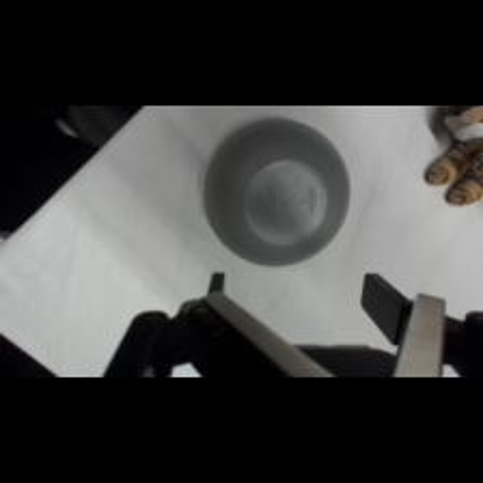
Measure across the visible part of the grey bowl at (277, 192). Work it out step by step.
Physical span ~ 15.4 cm
Edges: (205, 192), (348, 192)
Span in the image = 348 - 205 = 143 px
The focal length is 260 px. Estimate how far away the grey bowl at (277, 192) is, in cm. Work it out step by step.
Depth = focal length * physical span / span in the image = 260 * 15.4 / 143 = 28.0 cm
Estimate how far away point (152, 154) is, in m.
0.30
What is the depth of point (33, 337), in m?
0.36
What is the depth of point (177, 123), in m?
0.29
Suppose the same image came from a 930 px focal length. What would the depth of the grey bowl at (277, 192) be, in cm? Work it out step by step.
Depth = focal length * physical span / span in the image = 930 * 15.4 / 143 = 100.2 cm
